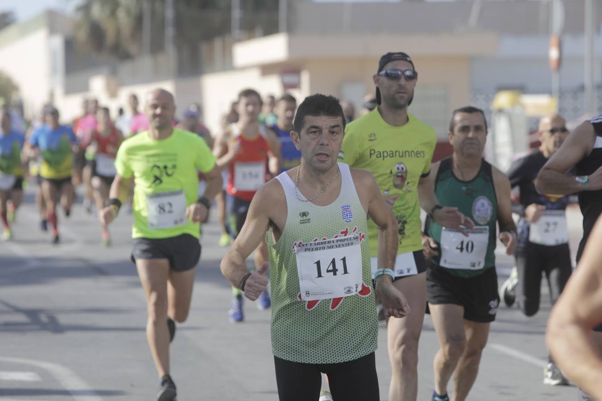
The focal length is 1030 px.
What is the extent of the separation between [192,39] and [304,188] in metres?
48.6

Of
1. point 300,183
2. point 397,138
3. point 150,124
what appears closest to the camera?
point 300,183

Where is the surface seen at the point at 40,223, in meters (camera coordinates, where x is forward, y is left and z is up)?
(18.73, 4.75, -0.41)

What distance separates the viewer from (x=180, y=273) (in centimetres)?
702

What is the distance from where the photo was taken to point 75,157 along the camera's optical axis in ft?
67.9

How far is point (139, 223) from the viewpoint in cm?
710

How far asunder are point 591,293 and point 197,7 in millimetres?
51215

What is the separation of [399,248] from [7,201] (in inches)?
509

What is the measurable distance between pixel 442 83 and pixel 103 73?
3243cm

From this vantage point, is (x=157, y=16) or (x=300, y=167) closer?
(x=300, y=167)

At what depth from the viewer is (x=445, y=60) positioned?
26.3 meters

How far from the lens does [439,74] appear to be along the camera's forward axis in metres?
26.2

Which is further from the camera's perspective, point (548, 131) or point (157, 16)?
point (157, 16)

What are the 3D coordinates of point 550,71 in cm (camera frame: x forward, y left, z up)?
(4225, -1023, 530)

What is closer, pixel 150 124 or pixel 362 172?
pixel 362 172

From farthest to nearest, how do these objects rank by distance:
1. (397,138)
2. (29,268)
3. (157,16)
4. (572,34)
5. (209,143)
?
(157,16)
(572,34)
(209,143)
(29,268)
(397,138)

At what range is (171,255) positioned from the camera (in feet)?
22.9

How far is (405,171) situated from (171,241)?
6.14 feet

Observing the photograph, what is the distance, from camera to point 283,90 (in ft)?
86.8

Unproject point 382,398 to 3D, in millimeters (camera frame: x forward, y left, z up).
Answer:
(6855, -545, -1320)

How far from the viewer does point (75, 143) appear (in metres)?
17.8

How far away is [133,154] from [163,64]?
36848 millimetres

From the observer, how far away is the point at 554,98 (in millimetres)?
30750
